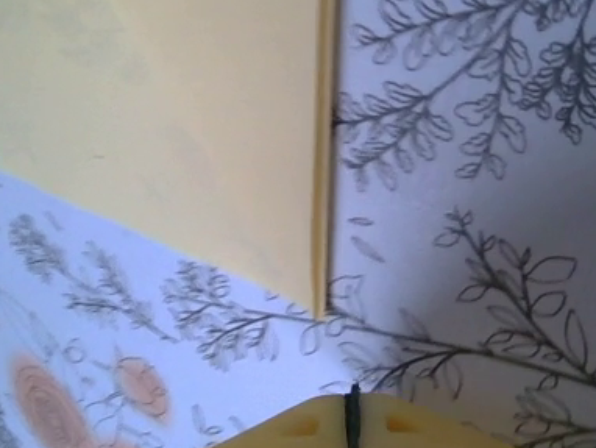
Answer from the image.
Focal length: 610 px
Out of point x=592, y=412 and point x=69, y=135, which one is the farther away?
I think point x=69, y=135.
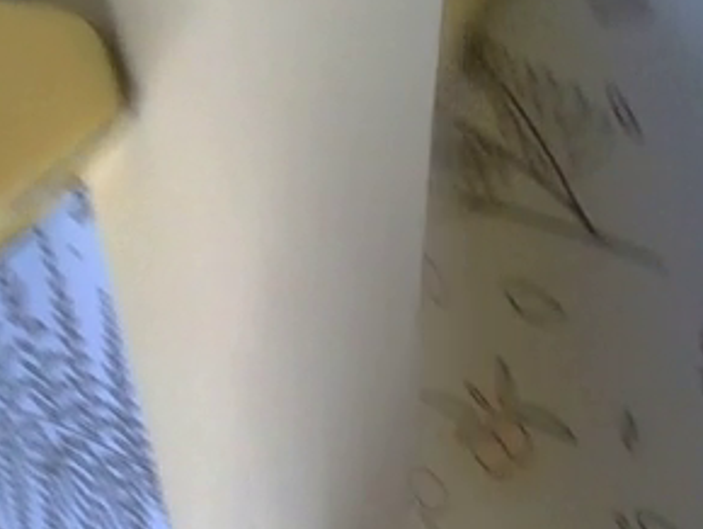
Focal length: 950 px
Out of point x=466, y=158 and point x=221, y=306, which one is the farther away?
I think point x=221, y=306.
